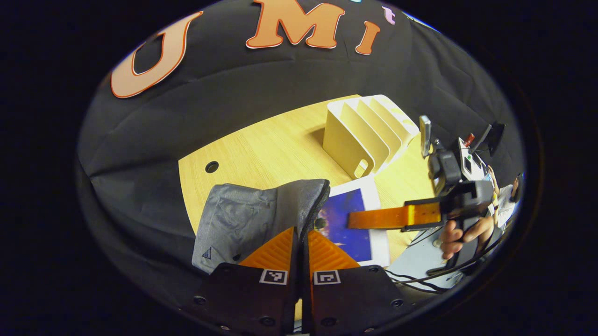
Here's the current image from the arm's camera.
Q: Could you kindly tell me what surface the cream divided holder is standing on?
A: A light wooden table
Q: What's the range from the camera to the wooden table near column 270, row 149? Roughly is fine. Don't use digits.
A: five hundred thirty-six millimetres
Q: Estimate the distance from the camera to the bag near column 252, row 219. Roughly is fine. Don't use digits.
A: three hundred forty-six millimetres
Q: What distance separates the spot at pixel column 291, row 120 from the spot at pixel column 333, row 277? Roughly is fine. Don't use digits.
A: six hundred seventy-five millimetres
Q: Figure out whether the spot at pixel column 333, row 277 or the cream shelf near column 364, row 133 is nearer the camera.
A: the spot at pixel column 333, row 277
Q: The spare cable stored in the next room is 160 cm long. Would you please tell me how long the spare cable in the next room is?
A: The spare cable is 160 cm long.
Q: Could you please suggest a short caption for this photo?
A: Two orange-fingered grippers at work
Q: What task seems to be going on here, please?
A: Two grippers seem to be handling a grey pouch and a flat item with a purple and blue picture.
